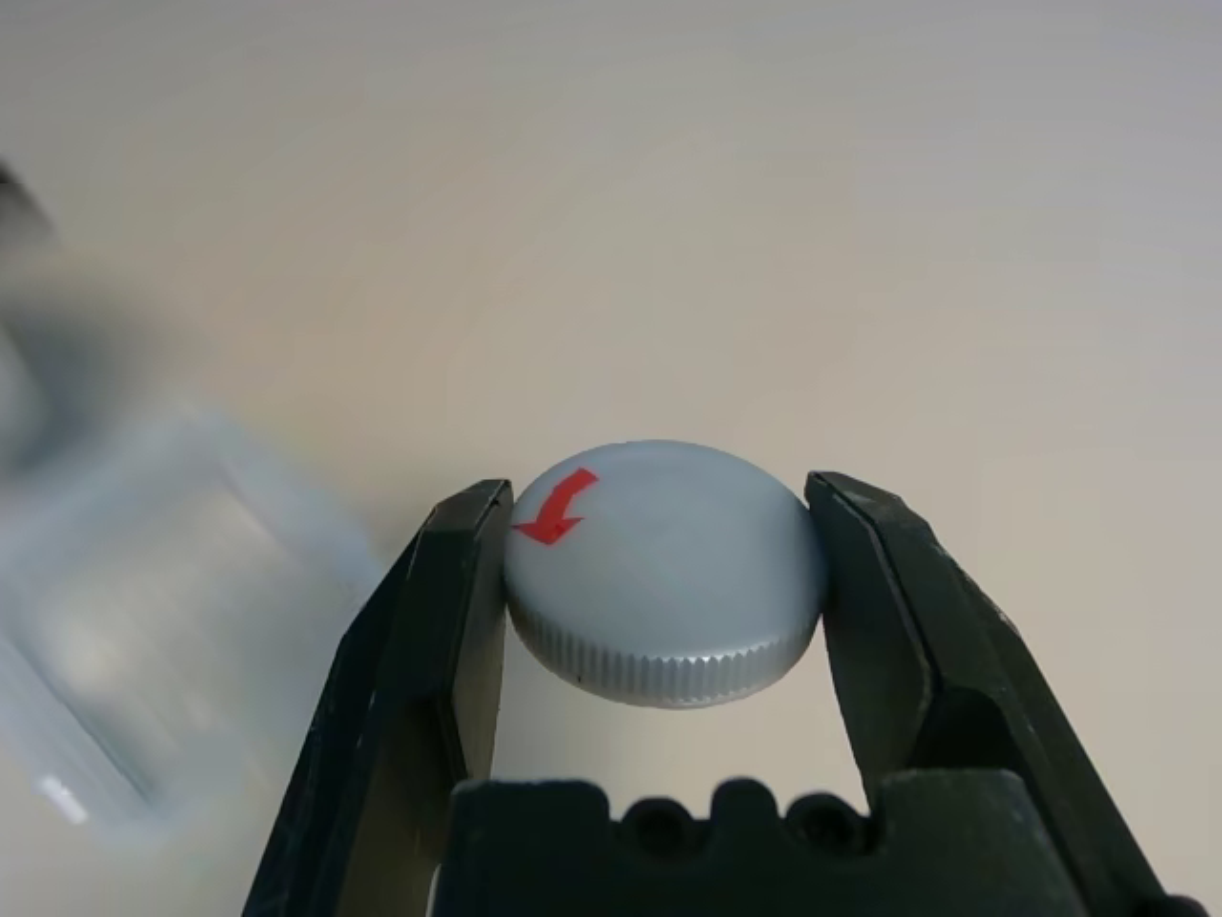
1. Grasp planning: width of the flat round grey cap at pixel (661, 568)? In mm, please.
48 millimeters
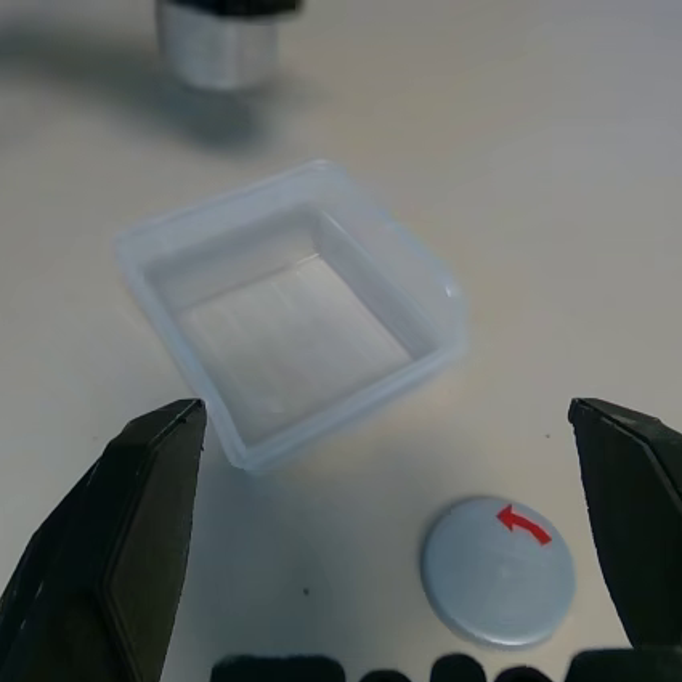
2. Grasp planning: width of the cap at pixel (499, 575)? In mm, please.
54 millimeters
